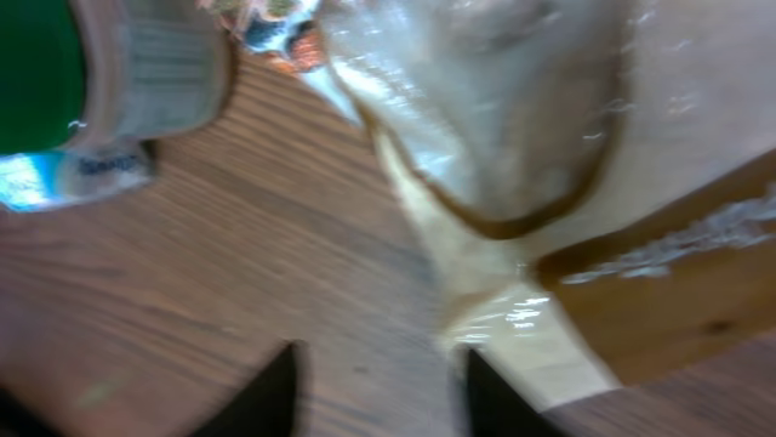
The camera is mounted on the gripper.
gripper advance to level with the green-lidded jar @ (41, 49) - 0.05 m.
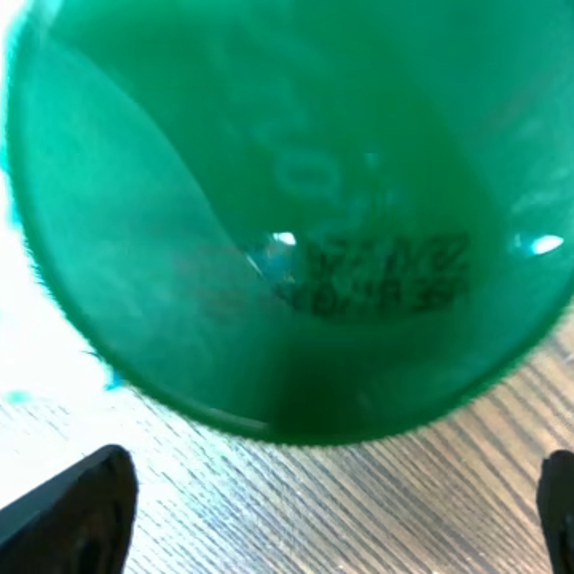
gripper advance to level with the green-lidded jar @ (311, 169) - 0.04 m.
